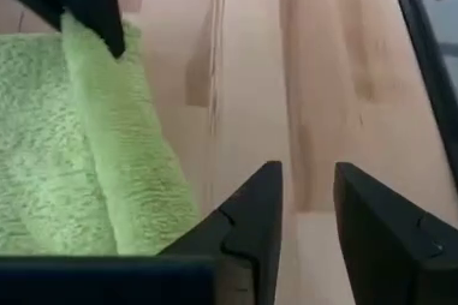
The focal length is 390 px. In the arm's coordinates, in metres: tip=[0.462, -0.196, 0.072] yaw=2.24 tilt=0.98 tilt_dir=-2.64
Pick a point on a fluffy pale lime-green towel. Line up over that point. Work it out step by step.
Fluffy pale lime-green towel: at (37, 171)
Going straight down, the gripper lands at: (261, 257)
Offset right in the picture ≈ -0.103 m
Offset up in the picture ≈ 0.031 m
Picture right, in the arm's axes = (cos(yaw), sin(yaw)) = (cos(2.24), sin(2.24)) = (-0.620, 0.784)
Picture up, in the arm's axes = (-sin(yaw), cos(yaw)) = (-0.784, -0.620)
Move = offset right × picture right + offset up × picture up = -0.103 × (-0.620, 0.784) + 0.031 × (-0.784, -0.620) = (0.040, -0.100) m
Goal = tip + move = (0.462, -0.196) + (0.040, -0.100) = (0.502, -0.296) m
Length of the move = √(0.040² + (-0.100)²) = 0.108 m
Lined up to begin with (within 0.02 m)? 0.108 ≥ 0.02, so no
